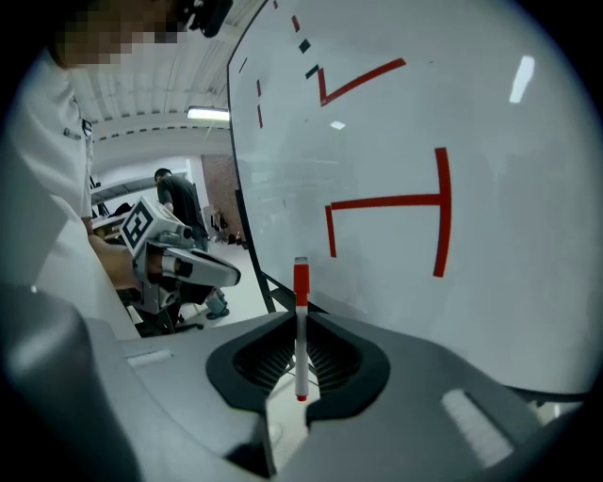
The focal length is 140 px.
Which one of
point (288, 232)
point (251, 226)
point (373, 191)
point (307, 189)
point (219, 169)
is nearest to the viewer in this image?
point (373, 191)

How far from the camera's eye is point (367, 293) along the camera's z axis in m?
0.19

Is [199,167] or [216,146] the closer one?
[216,146]

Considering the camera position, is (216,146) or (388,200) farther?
(216,146)

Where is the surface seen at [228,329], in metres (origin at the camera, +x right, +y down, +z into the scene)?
(-0.042, 0.050, 0.068)

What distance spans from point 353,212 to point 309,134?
13.5 cm

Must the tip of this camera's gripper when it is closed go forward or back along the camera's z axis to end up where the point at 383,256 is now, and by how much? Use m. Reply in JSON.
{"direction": "forward", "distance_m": 0.050}

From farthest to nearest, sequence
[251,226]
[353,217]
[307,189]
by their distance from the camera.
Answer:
[251,226] > [307,189] > [353,217]

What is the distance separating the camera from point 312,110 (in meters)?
0.16

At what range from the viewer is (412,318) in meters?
0.14

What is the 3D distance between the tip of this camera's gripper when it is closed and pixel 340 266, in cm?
12.9

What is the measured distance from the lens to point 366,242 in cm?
16.9

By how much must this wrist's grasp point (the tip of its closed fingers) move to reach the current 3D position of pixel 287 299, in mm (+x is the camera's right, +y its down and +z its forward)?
(-31, 100, 249)

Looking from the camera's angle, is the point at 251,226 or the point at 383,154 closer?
the point at 383,154

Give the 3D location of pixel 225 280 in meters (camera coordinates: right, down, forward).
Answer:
(-0.102, 0.052, 0.173)

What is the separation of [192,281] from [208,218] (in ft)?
21.52

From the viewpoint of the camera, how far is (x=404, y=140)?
10.1 cm

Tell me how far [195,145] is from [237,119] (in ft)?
10.35

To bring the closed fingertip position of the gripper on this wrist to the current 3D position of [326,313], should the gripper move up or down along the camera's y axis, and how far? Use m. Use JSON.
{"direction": "down", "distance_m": 0.098}

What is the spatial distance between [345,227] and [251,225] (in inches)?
14.70

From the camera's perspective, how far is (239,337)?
0.201 ft

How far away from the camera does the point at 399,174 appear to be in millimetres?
118

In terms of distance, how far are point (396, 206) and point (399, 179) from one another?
2.8 cm

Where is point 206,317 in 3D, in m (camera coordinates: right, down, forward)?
(-1.050, 0.842, 1.282)

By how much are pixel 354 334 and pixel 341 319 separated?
25 millimetres

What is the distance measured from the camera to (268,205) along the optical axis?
34.0cm

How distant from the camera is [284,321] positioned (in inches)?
3.69
